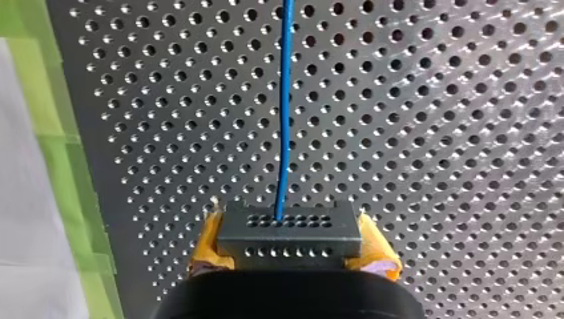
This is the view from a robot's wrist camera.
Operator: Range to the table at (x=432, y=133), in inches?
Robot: Its depth is about 12.2 inches.
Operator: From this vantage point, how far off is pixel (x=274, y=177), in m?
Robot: Looks like 0.341 metres.
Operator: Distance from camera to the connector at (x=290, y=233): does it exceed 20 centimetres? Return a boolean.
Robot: false
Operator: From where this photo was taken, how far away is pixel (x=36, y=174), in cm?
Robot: Maybe 36.8 centimetres.
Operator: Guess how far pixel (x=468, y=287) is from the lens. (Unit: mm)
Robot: Roughly 373 millimetres.
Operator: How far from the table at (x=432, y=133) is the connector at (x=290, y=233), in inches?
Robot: About 9.0 inches apart.
